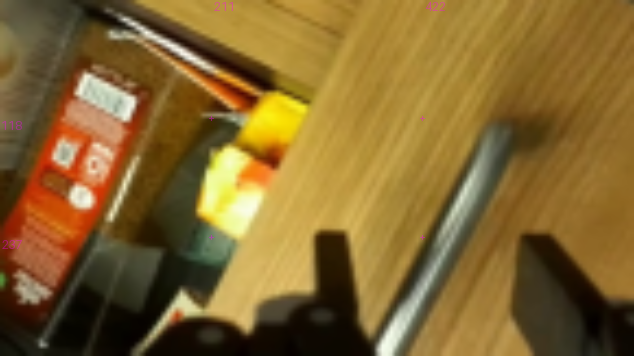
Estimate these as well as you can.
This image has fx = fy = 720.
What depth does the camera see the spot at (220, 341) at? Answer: The spot at (220, 341) sits about 11.4 centimeters away.
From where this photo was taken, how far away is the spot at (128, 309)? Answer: I'd estimate 42.2 centimeters.
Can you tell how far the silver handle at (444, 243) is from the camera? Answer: 16.4 centimeters, roughly.
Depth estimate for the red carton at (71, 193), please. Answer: About 39.3 centimeters from the camera.
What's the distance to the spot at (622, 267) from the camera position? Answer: It's roughly 18.9 centimeters from the lens.
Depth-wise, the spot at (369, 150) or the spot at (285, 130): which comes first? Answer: The spot at (369, 150) is nearer the lens.
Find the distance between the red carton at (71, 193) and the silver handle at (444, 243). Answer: 28.1 centimeters or so.
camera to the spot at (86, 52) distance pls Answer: Maybe 39.8 centimeters.
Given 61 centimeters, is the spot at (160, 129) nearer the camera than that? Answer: yes
